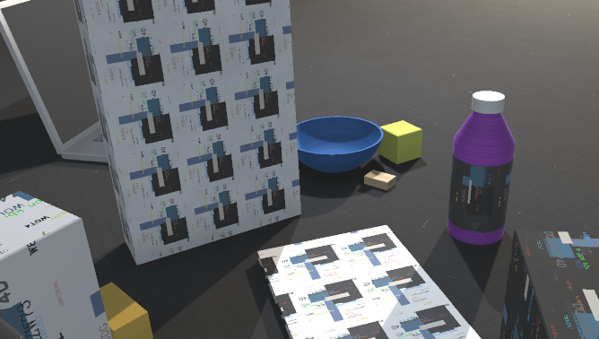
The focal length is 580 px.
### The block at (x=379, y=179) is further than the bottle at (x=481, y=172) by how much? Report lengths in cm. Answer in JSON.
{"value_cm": 15.4}

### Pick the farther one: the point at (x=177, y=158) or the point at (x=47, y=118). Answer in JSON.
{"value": "point at (x=47, y=118)"}

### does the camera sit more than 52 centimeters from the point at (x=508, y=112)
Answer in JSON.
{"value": true}

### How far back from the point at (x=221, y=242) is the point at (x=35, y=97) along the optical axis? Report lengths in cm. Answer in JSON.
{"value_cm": 18.3}

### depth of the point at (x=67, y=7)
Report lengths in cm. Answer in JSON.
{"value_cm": 89.6}

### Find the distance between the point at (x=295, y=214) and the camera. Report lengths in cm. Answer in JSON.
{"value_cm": 67.2}

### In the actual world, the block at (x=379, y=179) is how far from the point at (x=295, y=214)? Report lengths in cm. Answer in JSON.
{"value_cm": 12.2}

